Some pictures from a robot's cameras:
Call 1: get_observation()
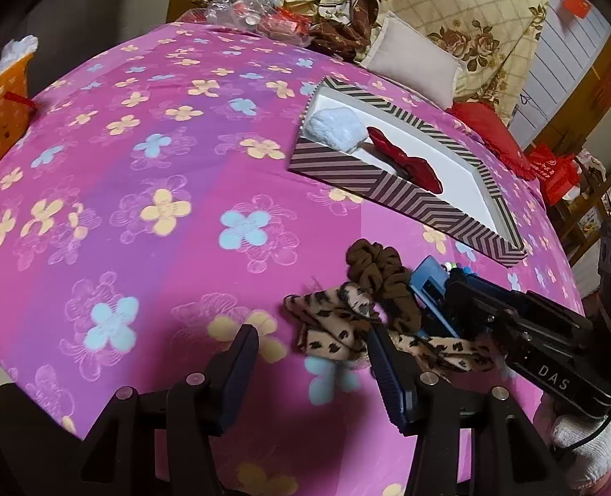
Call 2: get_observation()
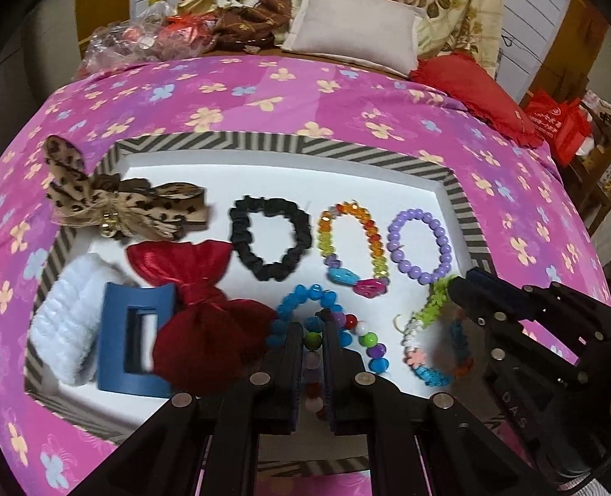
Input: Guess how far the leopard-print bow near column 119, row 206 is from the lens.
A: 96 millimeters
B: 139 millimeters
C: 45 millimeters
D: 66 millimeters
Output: B
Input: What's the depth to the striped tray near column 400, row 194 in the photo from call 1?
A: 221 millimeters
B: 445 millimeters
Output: A
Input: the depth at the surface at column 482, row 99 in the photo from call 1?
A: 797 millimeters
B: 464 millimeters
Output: A
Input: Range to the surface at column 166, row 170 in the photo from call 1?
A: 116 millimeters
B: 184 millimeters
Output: B
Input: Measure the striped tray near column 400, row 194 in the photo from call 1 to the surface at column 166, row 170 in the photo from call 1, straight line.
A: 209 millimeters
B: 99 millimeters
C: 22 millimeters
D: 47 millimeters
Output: A
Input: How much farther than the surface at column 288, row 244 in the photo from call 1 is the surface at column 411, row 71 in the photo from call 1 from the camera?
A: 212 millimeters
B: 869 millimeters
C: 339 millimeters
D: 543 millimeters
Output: D
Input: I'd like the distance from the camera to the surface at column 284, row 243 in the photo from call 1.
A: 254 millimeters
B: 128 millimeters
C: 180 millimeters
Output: C
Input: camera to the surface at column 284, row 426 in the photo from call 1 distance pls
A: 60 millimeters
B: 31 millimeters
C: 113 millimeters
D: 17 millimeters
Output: C
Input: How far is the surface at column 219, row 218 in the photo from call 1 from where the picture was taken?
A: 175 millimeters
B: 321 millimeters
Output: A
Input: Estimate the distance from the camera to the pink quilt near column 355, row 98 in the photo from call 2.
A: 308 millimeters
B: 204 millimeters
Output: A
